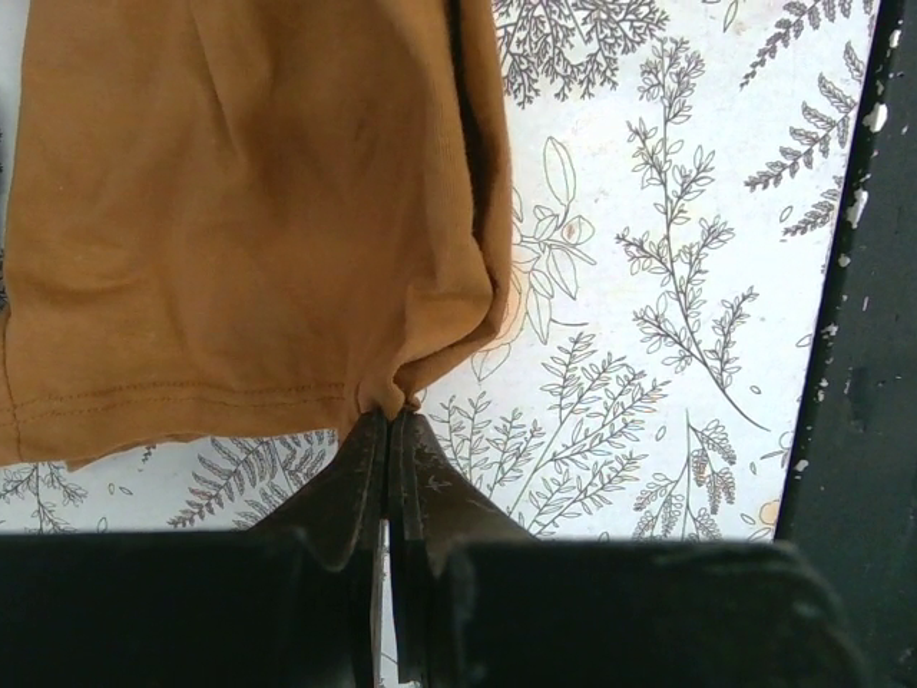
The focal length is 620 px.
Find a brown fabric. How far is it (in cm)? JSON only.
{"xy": [258, 251], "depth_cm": 18.1}
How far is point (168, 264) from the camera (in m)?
0.181
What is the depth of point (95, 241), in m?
0.177
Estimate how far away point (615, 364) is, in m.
0.204
